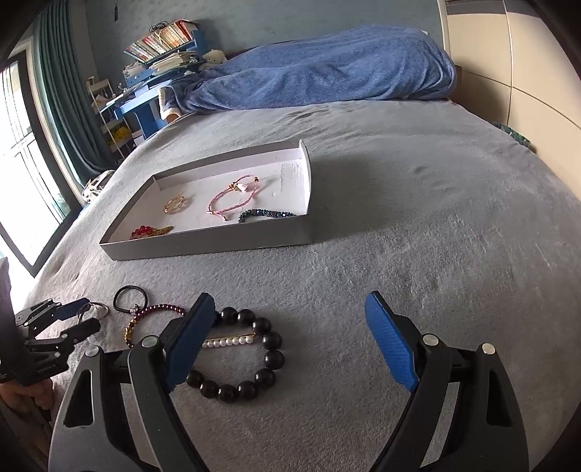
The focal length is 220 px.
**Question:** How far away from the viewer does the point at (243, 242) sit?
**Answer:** about 216 mm

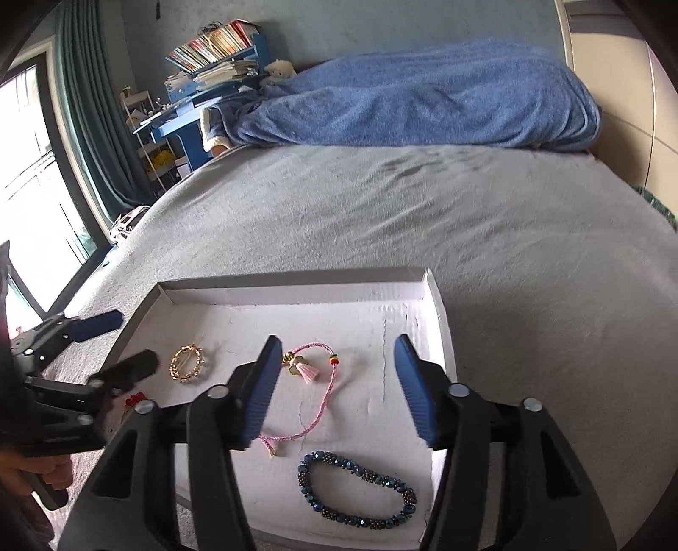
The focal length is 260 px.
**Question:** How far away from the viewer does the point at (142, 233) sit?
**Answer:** about 461 mm

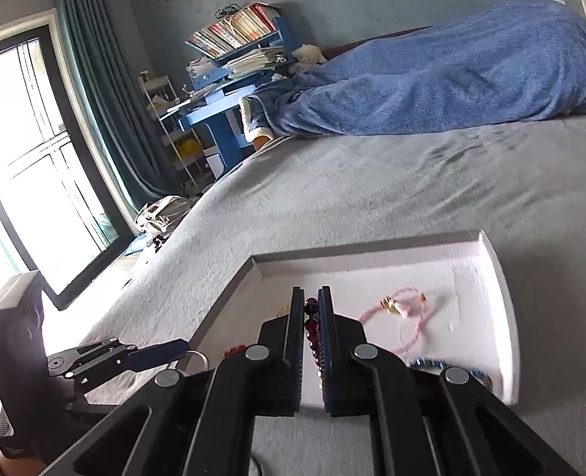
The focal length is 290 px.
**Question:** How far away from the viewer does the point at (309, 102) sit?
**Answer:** about 948 mm

